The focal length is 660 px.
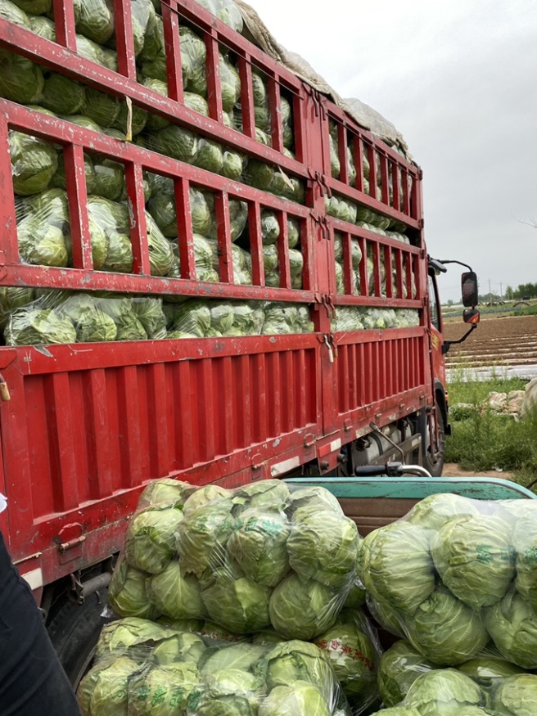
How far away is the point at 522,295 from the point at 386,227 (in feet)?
231

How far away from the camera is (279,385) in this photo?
390cm

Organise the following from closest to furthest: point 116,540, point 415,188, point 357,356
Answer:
point 116,540 → point 357,356 → point 415,188

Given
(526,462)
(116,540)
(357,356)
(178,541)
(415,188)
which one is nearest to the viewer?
(178,541)

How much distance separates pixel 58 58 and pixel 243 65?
1456 mm

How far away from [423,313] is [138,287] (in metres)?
4.98

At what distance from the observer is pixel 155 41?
9.90ft

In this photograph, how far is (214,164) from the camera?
3319 millimetres

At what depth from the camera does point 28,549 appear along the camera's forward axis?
2198 millimetres

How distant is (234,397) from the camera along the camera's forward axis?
11.3 ft

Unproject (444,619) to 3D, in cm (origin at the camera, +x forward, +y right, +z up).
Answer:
(153, 42, -62)

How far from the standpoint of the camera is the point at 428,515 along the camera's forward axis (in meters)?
1.74

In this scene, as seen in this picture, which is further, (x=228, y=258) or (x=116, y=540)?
(x=228, y=258)

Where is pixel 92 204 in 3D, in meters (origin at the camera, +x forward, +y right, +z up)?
(2.64, -0.69, 0.61)

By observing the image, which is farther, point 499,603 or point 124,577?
point 124,577

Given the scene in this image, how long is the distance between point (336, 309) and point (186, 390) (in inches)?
80.7

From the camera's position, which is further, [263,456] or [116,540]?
[263,456]

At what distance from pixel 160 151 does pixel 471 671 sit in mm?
2481

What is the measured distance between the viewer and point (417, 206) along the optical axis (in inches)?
268

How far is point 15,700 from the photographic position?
1.34 m

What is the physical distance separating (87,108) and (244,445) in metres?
1.80

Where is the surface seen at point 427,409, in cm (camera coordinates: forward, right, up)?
(734, 180, -58)

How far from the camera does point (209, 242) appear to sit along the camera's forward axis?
3323 millimetres
